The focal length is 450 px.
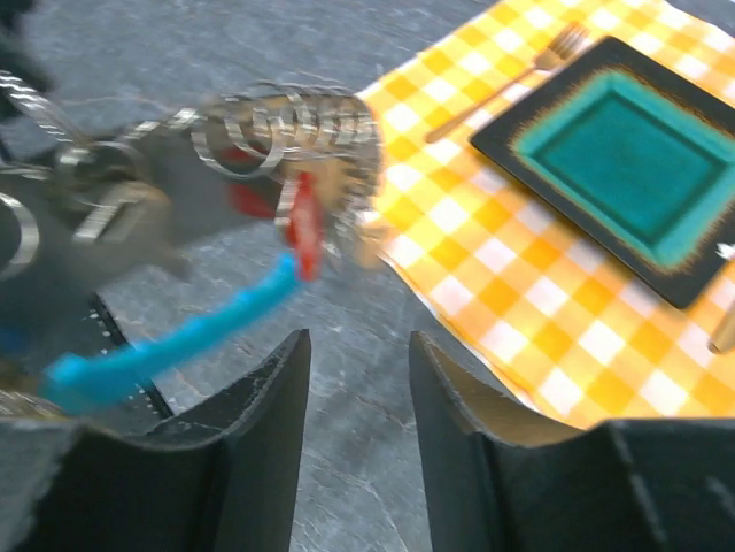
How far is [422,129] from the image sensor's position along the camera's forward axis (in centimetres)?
40.8

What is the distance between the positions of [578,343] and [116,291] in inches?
13.65

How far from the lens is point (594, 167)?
38.0 centimetres

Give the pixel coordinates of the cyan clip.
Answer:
[172,339]

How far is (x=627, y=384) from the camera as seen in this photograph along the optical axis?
0.31m

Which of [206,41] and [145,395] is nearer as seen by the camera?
[145,395]

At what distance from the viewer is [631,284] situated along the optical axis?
33.9cm

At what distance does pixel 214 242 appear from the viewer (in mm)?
363

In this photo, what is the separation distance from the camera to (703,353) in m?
0.32

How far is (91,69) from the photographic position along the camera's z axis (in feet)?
1.47

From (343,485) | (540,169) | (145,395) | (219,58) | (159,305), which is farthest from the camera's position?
(219,58)

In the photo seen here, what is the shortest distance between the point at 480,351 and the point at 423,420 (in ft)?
0.69

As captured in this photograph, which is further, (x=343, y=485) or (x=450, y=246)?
(x=450, y=246)

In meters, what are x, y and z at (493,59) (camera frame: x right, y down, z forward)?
(0.128, -0.217, 0.446)

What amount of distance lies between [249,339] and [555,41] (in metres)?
0.42

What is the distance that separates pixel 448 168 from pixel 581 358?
186 millimetres

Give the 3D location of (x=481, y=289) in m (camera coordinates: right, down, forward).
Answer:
(0.087, 0.009, 0.337)

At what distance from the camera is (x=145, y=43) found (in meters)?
0.47
